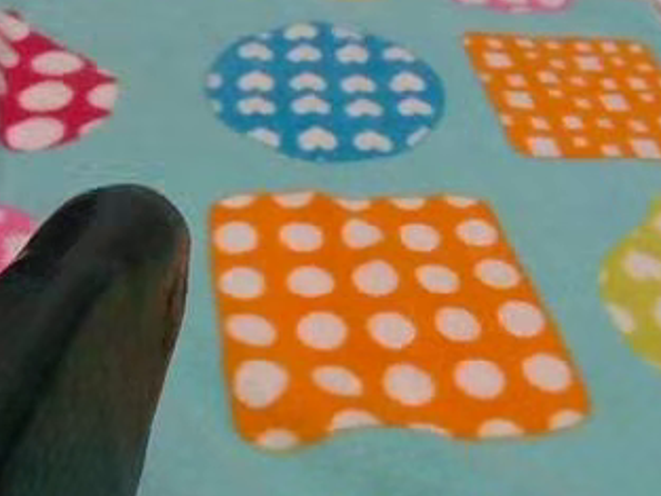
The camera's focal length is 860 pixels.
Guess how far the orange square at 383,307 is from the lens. roughly 14.1 inches
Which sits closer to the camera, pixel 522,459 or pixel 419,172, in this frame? pixel 522,459
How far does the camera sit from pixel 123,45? roughly 19.5 inches
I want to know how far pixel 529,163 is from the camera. roughly 17.8 inches
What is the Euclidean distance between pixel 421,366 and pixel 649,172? roughly 8.1 inches
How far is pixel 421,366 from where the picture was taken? roughly 13.2 inches
